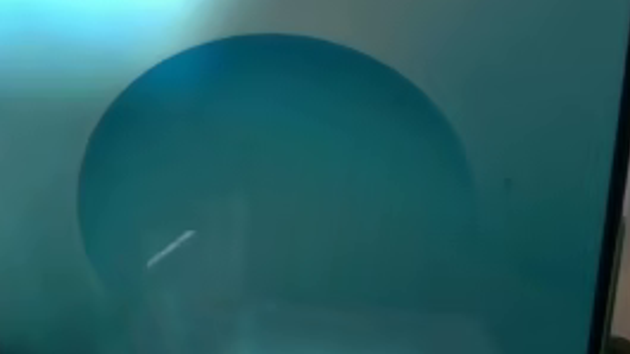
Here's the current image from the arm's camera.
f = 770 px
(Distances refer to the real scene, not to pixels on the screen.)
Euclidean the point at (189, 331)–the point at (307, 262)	1.6 centimetres
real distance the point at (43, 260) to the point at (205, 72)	2.8 centimetres
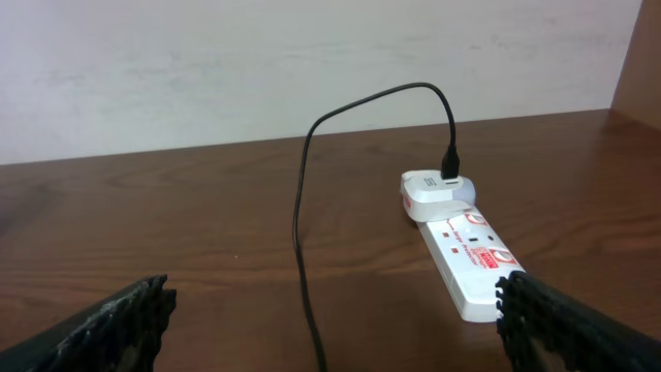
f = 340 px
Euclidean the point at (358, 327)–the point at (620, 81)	66.4 centimetres
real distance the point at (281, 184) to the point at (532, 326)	41.8 centimetres
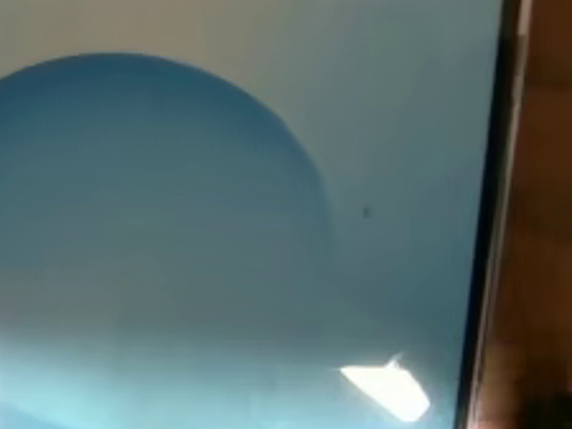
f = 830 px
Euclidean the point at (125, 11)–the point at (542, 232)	4.9 centimetres
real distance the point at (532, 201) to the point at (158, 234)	3.8 centimetres
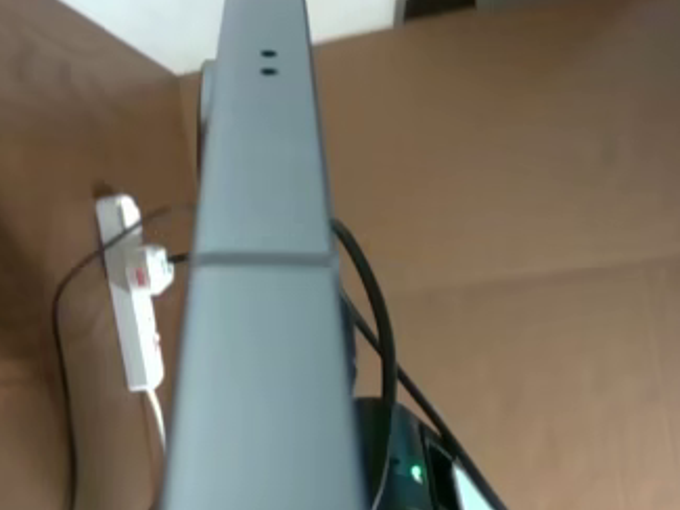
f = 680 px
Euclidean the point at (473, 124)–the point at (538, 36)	15.3 centimetres
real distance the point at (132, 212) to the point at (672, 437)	86.6 centimetres
